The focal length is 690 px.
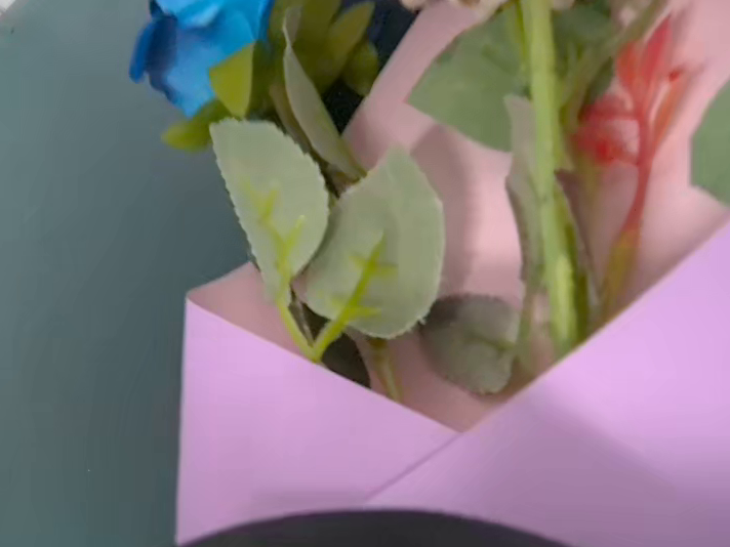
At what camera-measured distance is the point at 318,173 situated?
0.162 meters

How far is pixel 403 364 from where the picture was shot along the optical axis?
0.148 meters

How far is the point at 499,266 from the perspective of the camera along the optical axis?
0.148m

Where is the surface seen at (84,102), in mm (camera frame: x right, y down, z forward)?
(-153, -87, 364)

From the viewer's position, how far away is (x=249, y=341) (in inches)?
5.98

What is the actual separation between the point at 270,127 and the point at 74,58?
28.9 cm

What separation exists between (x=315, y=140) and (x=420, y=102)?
25mm

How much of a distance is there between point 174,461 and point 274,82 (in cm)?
11.0

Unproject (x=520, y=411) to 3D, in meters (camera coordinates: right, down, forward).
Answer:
(0.022, 0.020, 0.108)

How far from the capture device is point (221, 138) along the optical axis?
6.81 inches

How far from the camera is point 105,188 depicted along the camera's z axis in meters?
0.308

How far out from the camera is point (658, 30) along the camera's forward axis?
14.7cm

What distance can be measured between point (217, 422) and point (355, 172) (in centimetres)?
6.4

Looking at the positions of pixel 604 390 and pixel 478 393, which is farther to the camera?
pixel 478 393

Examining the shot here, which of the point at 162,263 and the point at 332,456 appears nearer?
the point at 332,456

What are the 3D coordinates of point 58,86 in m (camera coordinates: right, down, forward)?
(-0.185, -0.106, 0.403)

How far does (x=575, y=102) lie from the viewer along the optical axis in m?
0.148

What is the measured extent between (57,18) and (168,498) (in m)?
0.361

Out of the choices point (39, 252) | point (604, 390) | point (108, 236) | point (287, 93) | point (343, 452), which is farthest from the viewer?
point (39, 252)

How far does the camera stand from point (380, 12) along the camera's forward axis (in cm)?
19.9

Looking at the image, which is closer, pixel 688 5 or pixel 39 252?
pixel 688 5

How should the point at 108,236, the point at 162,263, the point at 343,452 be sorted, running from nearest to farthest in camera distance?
the point at 343,452
the point at 162,263
the point at 108,236

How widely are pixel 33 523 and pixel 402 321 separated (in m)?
0.192
